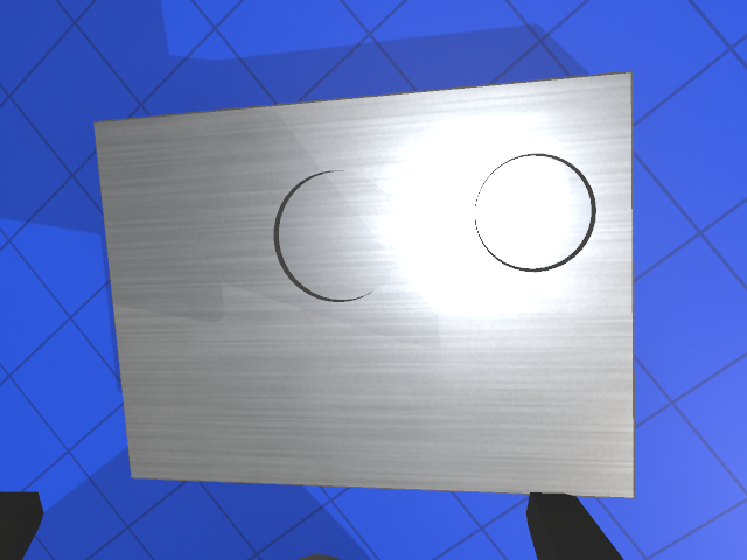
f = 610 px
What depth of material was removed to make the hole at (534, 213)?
approx. 0.007 m
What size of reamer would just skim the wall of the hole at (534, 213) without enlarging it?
approx. 0.025 m
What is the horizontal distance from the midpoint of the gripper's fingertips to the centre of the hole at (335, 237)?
approx. 0.041 m
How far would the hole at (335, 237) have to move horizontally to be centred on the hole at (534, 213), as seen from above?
approx. 0.044 m
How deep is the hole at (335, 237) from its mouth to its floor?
approx. 0.003 m
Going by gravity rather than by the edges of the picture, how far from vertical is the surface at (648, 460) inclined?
approx. 90°
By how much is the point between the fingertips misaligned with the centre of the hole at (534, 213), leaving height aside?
approx. 0.061 m
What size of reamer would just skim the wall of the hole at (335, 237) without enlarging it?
approx. 0.030 m
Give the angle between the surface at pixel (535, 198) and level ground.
approx. 0°
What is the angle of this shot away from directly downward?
approx. 14°
